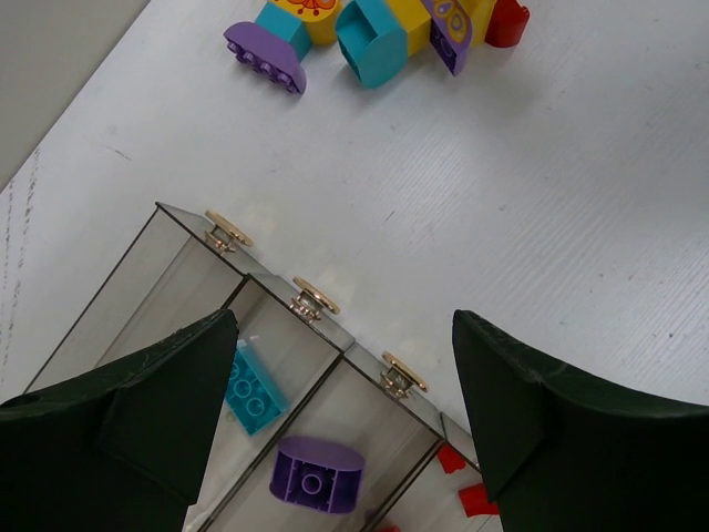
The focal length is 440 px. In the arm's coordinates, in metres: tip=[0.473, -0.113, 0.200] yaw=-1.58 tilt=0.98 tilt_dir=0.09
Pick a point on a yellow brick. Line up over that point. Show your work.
Yellow brick: pixel (419, 38)
Spot straight below the gripper: (386, 312)
Gap right in the image ≈ 0.029 m
Gap up in the image ≈ 0.191 m
Image right, in the arm's axes = (cos(yaw), sin(yaw)) = (cos(-1.58), sin(-1.58)) = (-0.009, -1.000)
Image up, in the arm's axes = (-sin(yaw), cos(yaw)) = (1.000, -0.009)
Move = gap right * image right + gap up * image up = 0.029 * (-0.009, -1.000) + 0.191 * (1.000, -0.009) = (0.191, -0.031) m
Target = tip + move = (0.473, -0.113) + (0.191, -0.031) = (0.664, -0.144) m
Length of the move = sqrt(0.191^2 + (-0.031)^2) = 0.193 m
Lined up already (within 0.02 m)? 0.193 >= 0.02, so no
